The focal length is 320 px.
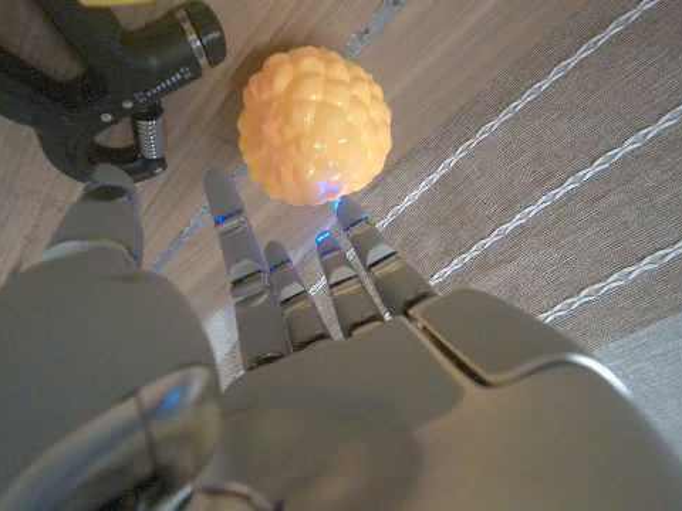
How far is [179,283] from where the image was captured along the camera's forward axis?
1.254ft

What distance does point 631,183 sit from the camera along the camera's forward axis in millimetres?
369

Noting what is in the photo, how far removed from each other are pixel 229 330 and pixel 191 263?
0.310m

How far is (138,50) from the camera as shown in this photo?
0.122 m

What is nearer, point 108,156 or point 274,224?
point 108,156

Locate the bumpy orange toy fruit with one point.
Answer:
[316, 127]

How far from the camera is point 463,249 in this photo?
1.445 feet

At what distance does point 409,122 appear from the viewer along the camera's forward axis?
379 mm

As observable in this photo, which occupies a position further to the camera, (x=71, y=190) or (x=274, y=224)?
(x=274, y=224)

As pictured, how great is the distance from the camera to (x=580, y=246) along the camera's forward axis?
1.279 feet

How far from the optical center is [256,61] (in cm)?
17.9

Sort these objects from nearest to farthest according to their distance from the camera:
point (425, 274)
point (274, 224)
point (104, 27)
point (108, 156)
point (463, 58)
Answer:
point (104, 27), point (108, 156), point (463, 58), point (274, 224), point (425, 274)

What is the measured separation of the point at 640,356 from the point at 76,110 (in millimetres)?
523

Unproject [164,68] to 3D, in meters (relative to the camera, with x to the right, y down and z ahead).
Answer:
(-0.075, -0.073, 0.129)

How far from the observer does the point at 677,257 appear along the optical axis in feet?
1.179

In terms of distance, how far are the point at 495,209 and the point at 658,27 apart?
20.7 centimetres

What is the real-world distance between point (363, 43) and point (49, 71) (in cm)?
17.8

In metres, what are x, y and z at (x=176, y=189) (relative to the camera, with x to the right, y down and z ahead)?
(-0.124, -0.046, 0.229)
